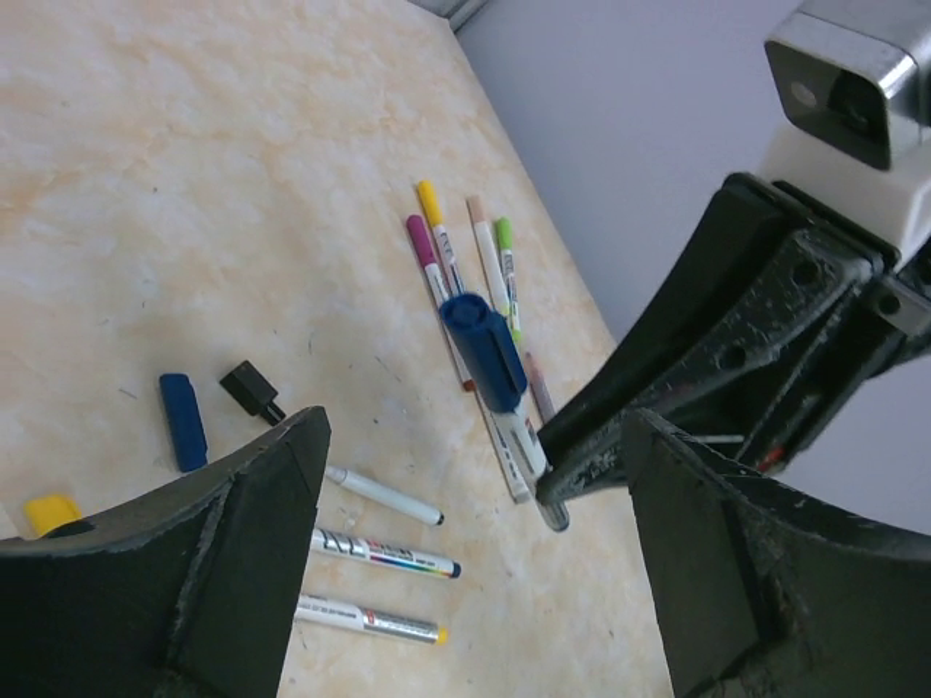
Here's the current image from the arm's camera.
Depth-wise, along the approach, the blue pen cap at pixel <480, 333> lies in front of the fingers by 1.0 centimeters.
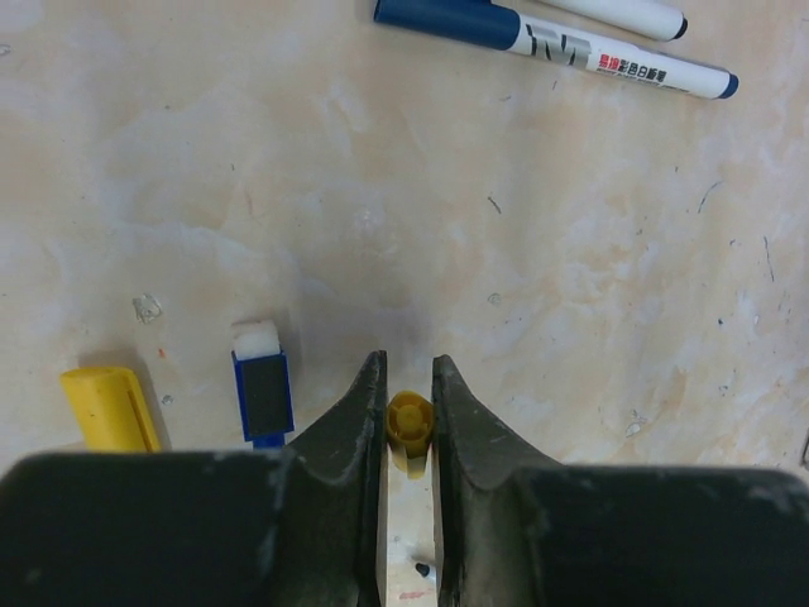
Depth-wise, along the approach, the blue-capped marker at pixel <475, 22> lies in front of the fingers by 6.4 centimeters.
